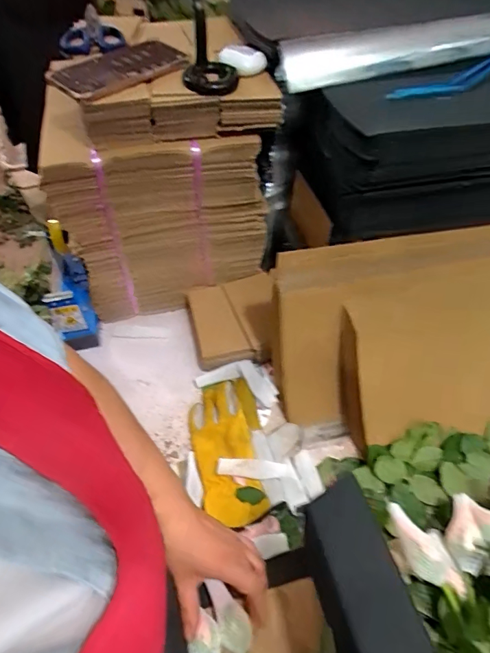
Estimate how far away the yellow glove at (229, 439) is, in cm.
58.6
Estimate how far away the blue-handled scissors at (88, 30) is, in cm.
58.9
